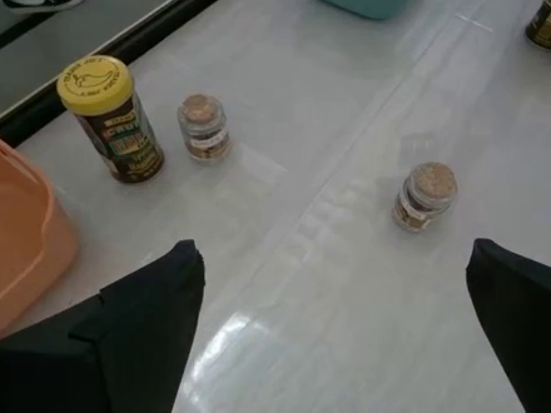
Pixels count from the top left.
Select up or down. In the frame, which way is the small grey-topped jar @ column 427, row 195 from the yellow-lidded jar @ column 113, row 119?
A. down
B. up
A. down
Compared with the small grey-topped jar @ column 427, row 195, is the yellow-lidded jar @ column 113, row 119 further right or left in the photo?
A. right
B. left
B. left
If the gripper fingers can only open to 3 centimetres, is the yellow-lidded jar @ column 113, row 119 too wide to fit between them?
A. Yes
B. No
A. Yes
